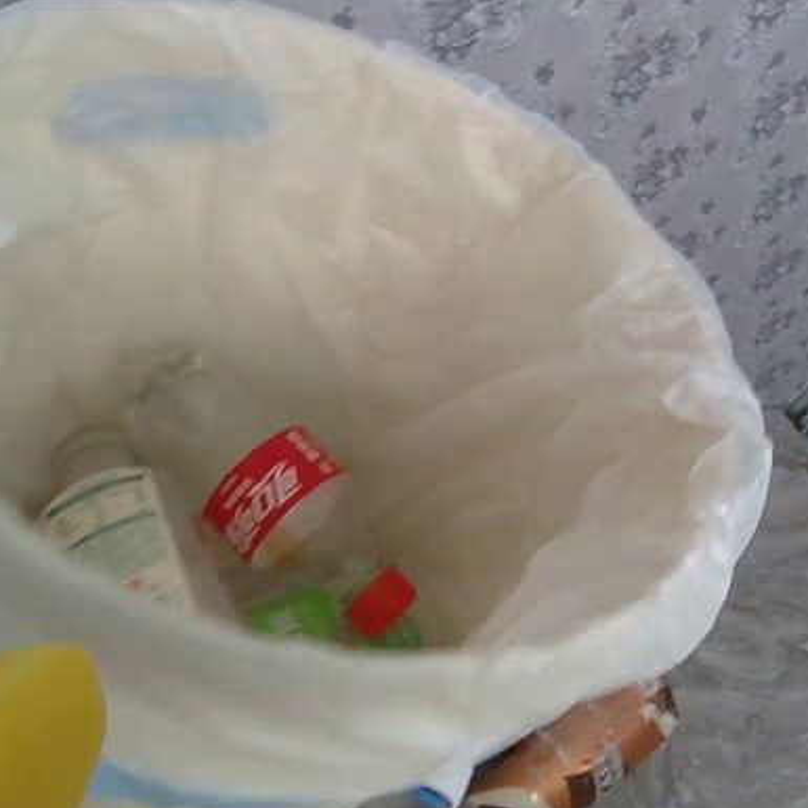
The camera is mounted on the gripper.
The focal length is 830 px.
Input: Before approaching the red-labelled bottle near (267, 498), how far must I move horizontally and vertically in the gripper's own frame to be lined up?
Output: Left 103 mm / down 125 mm.
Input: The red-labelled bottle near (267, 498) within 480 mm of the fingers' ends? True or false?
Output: True.
